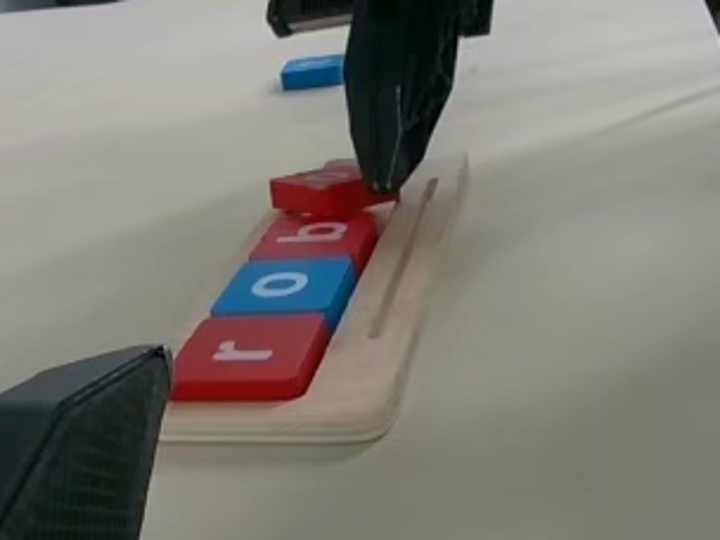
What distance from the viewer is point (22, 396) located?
0.254 feet

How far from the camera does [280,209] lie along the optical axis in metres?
0.28

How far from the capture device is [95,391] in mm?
79

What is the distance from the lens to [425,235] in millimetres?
253

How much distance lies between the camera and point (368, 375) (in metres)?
0.20

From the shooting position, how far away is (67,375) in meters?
0.08

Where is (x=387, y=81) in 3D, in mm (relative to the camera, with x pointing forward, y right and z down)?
(266, 8, -53)

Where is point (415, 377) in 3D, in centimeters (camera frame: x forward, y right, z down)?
(20.6, 1.3, 2.4)

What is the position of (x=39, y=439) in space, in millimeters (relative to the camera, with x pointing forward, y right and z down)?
(70, -24, 13)

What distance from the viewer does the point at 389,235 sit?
25.6cm

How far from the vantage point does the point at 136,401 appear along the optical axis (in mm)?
88

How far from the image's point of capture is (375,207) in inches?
10.61
